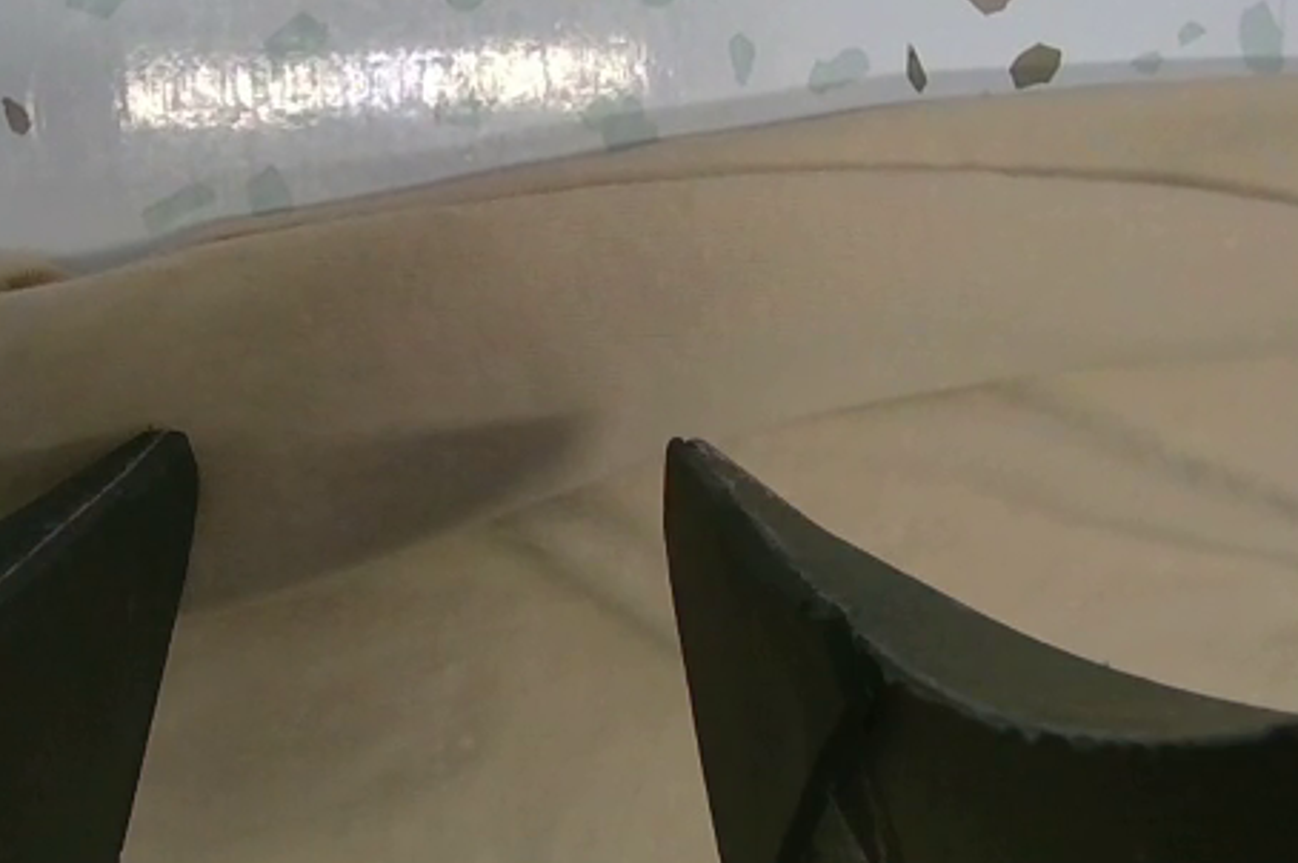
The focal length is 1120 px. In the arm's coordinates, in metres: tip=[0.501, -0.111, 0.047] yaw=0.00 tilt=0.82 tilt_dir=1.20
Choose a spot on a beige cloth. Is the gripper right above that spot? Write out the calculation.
Beige cloth: pixel (1050, 344)
Where the gripper would land: (383, 427)
Gap right in the image ≈ 0.139 m
Gap up in the image ≈ 0.005 m
Image right, in the arm's axes = (cos(yaw), sin(yaw)) = (cos(0.00), sin(0.00)) = (1.000, 0.000)
Image up, in the arm's axes = (-sin(yaw), cos(yaw)) = (0.000, 1.000)
Move = gap right × image right + gap up × image up = 0.139 × (1.000, 0.000) + 0.005 × (0.000, 1.000) = (0.139, 0.005) m
Goal = tip + move = (0.501, -0.111) + (0.139, 0.005) = (0.640, -0.106) m
Distance to move = √(0.139² + 0.005²) = 0.139 m
Lined up (within 0.02 m)? 0.139 ≥ 0.02, so no
